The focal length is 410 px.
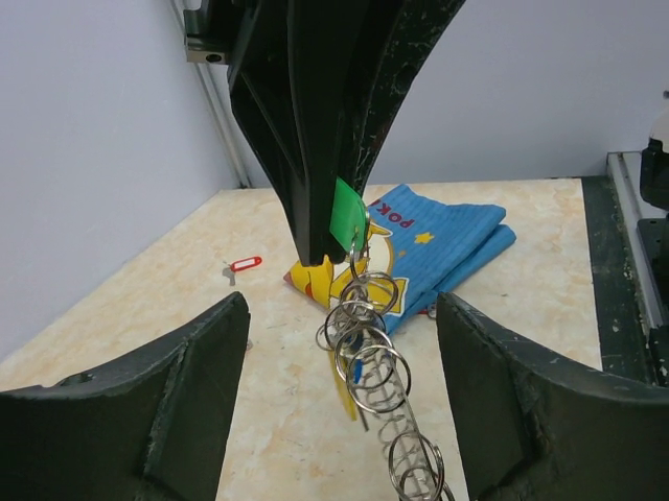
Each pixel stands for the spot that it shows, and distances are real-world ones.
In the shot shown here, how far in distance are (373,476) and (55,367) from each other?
437mm

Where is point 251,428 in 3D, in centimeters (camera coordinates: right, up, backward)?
(-8.1, -16.3, -37.4)

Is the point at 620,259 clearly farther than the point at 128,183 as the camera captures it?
No

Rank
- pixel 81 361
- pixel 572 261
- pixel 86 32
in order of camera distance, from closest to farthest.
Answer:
pixel 572 261, pixel 81 361, pixel 86 32

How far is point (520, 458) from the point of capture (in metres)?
0.078

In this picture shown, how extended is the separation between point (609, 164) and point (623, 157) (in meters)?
0.025

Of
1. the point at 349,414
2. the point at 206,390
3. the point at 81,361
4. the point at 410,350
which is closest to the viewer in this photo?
the point at 206,390

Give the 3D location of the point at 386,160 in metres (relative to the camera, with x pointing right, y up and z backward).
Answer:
(0.090, 0.177, -0.796)

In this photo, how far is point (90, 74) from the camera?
644mm

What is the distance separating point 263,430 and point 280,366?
0.243 ft

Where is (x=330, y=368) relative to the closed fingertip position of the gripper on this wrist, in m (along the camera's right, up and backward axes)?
(-0.010, -0.100, -0.263)

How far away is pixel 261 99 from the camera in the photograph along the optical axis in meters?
0.150

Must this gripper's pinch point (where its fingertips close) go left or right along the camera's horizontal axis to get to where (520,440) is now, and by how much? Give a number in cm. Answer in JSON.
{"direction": "right", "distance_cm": 3.4}

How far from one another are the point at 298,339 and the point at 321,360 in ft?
0.148

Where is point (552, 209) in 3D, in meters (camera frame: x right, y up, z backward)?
(0.293, 0.058, -0.559)

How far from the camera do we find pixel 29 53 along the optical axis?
56.8 centimetres

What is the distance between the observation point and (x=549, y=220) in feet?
1.764

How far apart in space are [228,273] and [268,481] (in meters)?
0.338

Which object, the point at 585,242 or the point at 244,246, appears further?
the point at 244,246

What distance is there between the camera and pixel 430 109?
0.711m

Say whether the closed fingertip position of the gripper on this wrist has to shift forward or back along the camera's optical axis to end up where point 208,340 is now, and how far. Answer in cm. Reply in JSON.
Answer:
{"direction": "back", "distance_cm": 4.4}

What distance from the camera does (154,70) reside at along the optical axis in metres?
0.749

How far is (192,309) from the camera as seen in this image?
1.819ft

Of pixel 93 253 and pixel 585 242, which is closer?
pixel 585 242

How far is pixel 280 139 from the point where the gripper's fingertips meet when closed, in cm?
6.5

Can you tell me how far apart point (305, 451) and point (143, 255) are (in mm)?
527

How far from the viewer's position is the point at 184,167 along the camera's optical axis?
32.41 inches
